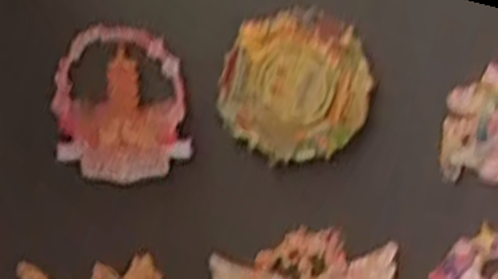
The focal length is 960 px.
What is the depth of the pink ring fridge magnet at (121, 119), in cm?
48.2
